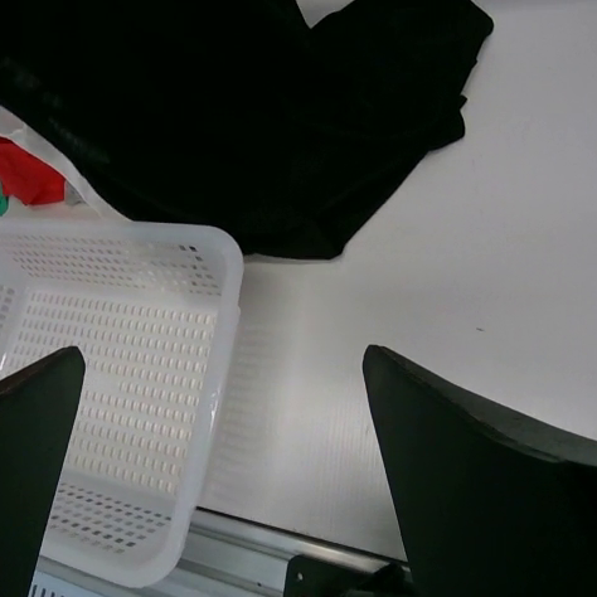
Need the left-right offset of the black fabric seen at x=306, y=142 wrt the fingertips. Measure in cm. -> right: 7.9 cm
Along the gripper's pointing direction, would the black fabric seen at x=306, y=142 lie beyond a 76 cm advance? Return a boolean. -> false
